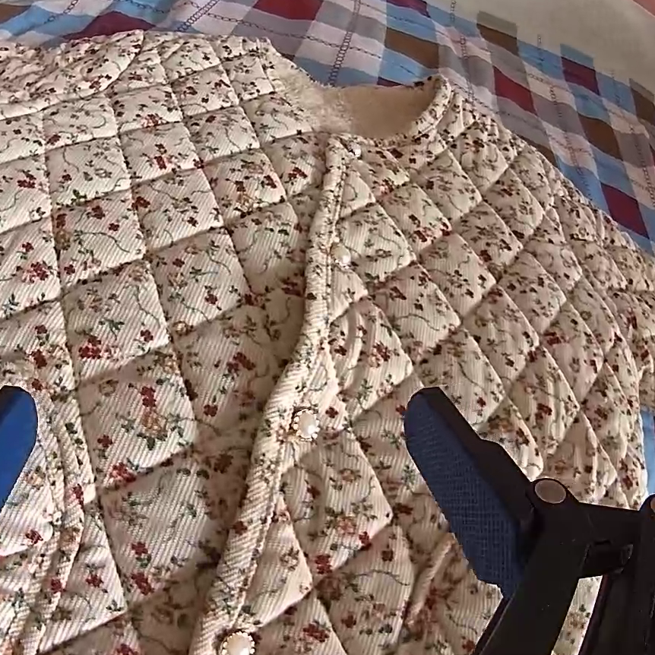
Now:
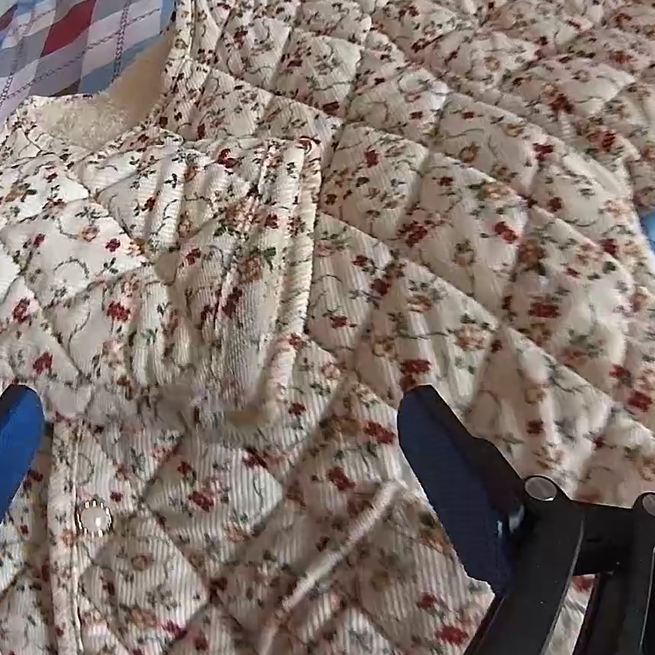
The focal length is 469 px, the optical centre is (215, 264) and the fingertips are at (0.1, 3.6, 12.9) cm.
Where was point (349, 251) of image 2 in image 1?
[520, 325]
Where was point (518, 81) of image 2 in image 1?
[616, 295]
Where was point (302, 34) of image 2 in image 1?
[515, 177]
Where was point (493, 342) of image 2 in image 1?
[577, 416]
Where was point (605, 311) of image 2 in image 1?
[623, 431]
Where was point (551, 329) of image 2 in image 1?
[601, 425]
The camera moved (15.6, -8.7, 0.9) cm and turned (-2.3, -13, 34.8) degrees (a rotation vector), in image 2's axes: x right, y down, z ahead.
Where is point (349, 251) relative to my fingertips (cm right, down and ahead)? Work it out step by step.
Same point in image 1: (520, 325)
Lens distortion: too large to triangulate
Depth ≈ 17.1 cm
Right of the camera = (x − centre x) × depth ÷ focal length = (349 − 215) × 17.1 ÷ 469 = 4.9 cm
Down from the camera = (y − centre y) × depth ÷ focal length = (251 − 264) × 17.1 ÷ 469 = -0.5 cm
From the fingertips = (right, down, depth) − fingertips = (4.9, -0.5, 17.1) − (0.1, 3.6, 12.9) = (4.8, -4.1, 4.2) cm
Between the fingers? no
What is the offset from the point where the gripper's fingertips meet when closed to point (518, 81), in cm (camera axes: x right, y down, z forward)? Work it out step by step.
Same point in image 1: (616, 295)
Lens distortion: too large to triangulate
Depth ≈ 16.2 cm
Right of the camera ≈ 13.3 cm
Down from the camera ≈ -8.0 cm
From the fingertips = (right, down, depth) − fingertips = (13.3, -8.0, 16.2) − (0.1, 3.6, 12.9) = (13.2, -11.6, 3.3) cm
Between the fingers? no
